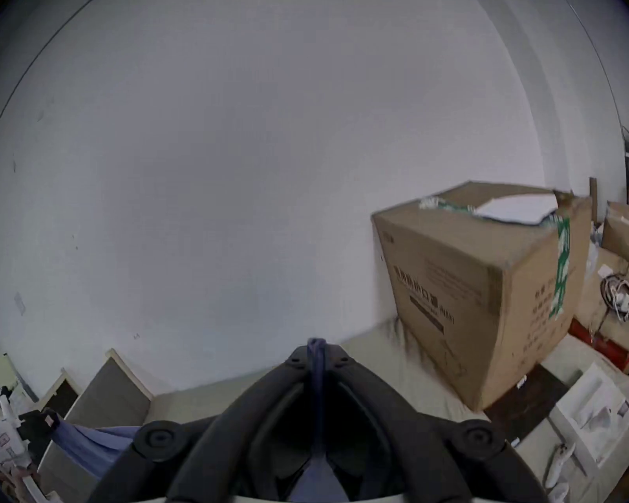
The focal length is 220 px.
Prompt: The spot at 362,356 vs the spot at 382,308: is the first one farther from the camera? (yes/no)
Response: No.

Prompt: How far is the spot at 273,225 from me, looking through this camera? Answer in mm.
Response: 808

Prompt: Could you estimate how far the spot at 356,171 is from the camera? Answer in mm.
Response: 785

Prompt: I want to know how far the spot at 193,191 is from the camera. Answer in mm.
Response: 732

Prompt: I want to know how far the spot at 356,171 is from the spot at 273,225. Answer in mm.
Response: 364

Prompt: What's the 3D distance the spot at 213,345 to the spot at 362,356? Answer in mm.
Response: 674

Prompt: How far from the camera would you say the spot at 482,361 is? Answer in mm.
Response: 371

